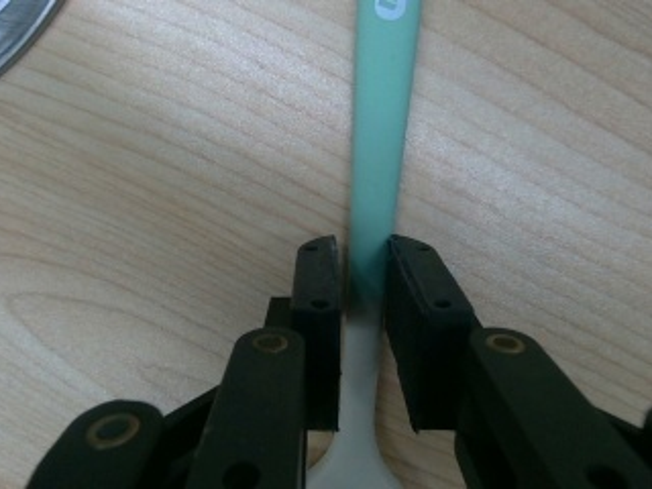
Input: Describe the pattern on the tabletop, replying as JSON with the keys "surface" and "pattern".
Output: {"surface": "tabletop", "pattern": "wood grain"}
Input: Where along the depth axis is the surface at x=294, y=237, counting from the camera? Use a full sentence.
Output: The distance between the lens and the surface at x=294, y=237 is 0.114 m.
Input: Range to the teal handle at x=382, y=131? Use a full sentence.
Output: The z-distance from the camera to the teal handle at x=382, y=131 is 0.088 m.
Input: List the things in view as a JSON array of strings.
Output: ["black gripper fingers", "utensil-like object with a teal handle", "silvery rounded object at the top left edge", "light wood-grain surface"]
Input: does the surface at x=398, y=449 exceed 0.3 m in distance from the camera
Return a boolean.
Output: false
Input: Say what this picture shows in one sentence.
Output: A black two-fingered gripper is positioned around a utensil-like object with a teal handle and a whitish lower end, on a light wood-grain surface.
